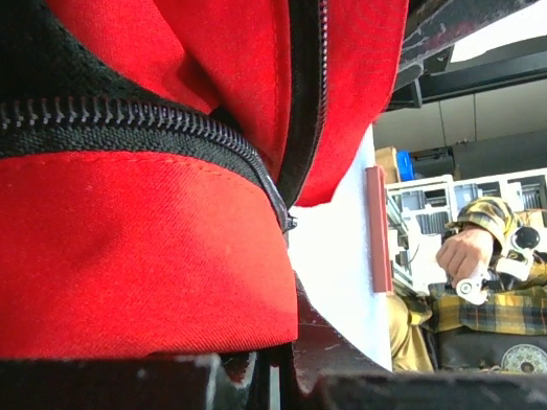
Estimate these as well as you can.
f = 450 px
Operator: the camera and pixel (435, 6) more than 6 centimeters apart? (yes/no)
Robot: yes
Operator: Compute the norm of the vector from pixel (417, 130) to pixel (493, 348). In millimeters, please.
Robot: around 3718 millimeters
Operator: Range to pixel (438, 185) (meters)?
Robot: around 3.361 meters
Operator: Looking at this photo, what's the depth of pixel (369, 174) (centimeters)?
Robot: around 73.7 centimeters
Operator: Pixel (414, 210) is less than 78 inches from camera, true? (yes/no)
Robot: no
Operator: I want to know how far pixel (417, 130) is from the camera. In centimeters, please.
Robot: around 448.1 centimeters
